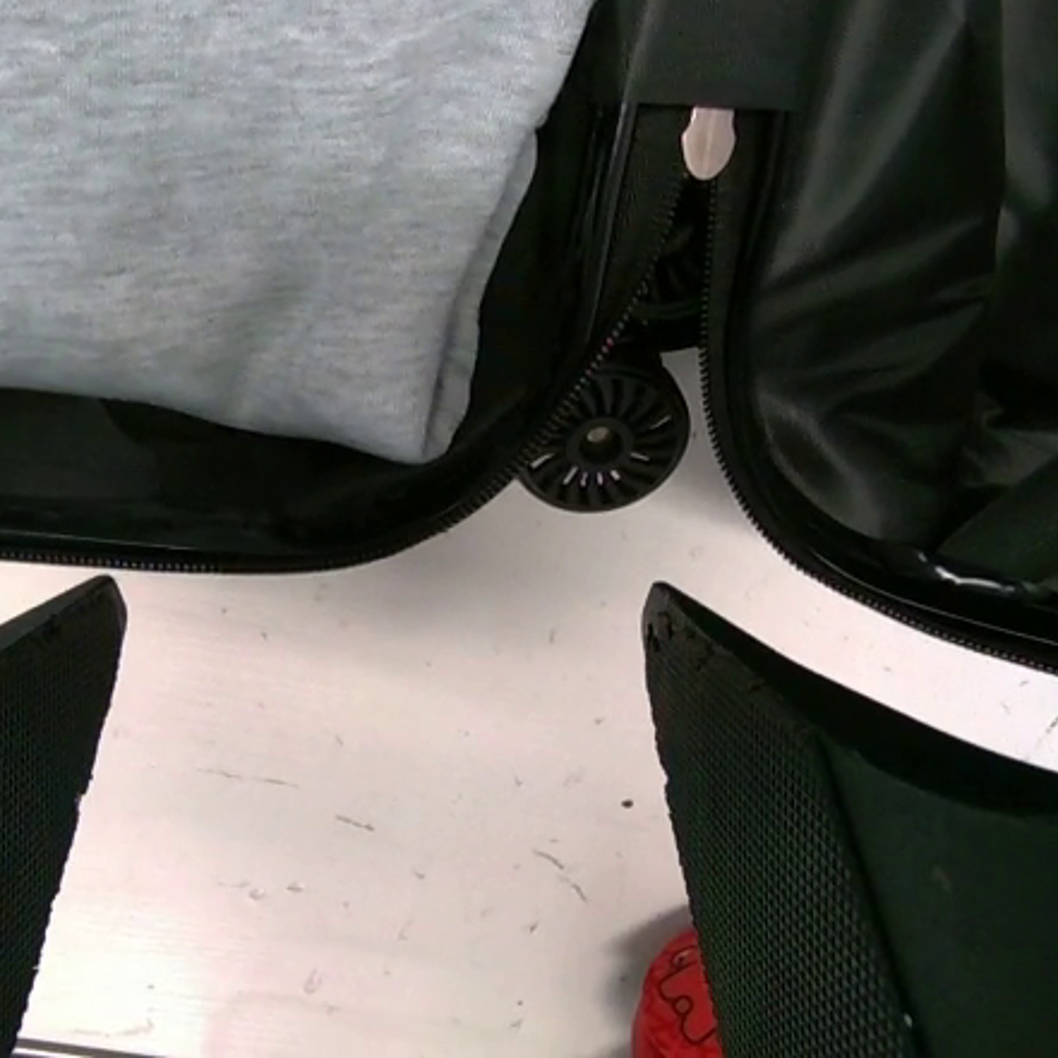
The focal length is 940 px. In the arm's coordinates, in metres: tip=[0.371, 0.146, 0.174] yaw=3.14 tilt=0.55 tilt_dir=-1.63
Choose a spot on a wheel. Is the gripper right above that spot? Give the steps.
Wheel: pixel (605, 437)
Spot straight below the gripper: (383, 477)
Gap right in the picture ≈ 0.062 m
Gap up in the picture ≈ -0.007 m, after correcting for the viewing angle (in raw pixels, the point is above the landing spot)
Picture right, in the arm's axes = (cos(yaw), sin(yaw)) = (cos(3.14), sin(3.14)) = (-1.000, 0.002)
Picture up, in the arm's axes = (-sin(yaw), cos(yaw)) = (-0.002, -1.000)
Move = gap right × picture right + gap up × picture up = 0.062 × (-1.000, 0.002) + (-0.007) × (-0.002, -1.000) = (-0.062, 0.007) m
Target = tip + move = (0.371, 0.146) + (-0.062, 0.007) = (0.309, 0.153) m
Length of the move = √((-0.062)² + 0.007²) = 0.062 m
Lined up (within 0.02 m)? 0.062 ≥ 0.02, so no
